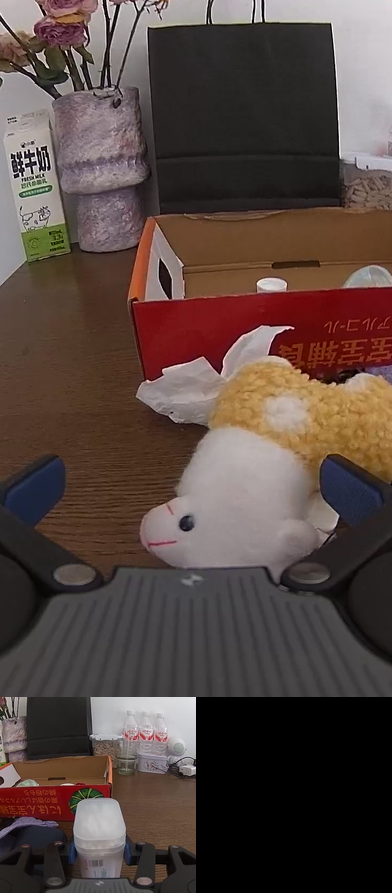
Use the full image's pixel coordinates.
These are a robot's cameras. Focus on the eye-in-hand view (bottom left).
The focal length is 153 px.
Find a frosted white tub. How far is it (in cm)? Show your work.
Pixel: (99, 828)
Edges: (73, 837), (125, 837)
Apparent span = 125 - 73 = 52 px
Real span ≈ 3.6 cm
Distance = focal length * real span / apparent span = 153 * 3.6 / 52 = 10.6 cm
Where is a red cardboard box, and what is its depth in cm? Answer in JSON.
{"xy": [38, 798], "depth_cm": 24.2}
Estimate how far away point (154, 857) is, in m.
0.08
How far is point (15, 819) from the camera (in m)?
0.26
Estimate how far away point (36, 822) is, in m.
0.25
